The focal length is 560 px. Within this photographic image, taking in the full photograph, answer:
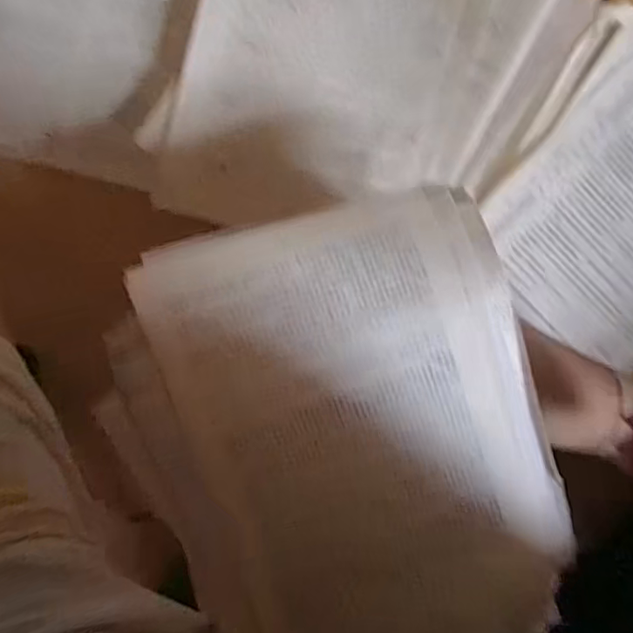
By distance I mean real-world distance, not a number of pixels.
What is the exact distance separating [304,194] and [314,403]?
0.180m

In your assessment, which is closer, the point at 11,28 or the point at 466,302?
the point at 466,302

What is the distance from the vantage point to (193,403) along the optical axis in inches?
14.29

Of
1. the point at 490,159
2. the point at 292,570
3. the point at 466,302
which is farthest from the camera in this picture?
the point at 490,159

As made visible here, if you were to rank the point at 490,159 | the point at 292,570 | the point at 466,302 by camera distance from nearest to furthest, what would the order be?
the point at 466,302 → the point at 292,570 → the point at 490,159

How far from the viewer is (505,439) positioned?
371 mm

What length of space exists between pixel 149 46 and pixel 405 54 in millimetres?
211

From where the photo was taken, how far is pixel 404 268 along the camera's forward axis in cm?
35.1

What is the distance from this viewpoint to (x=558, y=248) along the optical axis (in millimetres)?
479

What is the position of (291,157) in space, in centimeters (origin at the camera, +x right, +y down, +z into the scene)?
(-2.0, -12.9, 44.7)

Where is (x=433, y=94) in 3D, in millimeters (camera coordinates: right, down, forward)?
(93, -175, 425)

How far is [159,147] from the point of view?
43.5cm

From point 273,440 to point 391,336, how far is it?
10.1 cm

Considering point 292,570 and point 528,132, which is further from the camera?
point 528,132

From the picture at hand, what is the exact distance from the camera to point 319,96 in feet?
1.420

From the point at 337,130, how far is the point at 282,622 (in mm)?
355

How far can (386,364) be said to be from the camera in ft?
1.182

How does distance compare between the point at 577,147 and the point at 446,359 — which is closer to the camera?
the point at 446,359

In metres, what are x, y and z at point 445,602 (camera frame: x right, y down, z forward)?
(0.091, 0.198, 0.401)

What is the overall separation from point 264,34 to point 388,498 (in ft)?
1.158

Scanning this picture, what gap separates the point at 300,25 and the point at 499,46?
0.507 ft

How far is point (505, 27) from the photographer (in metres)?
0.402

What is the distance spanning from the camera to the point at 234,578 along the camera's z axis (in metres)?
0.383
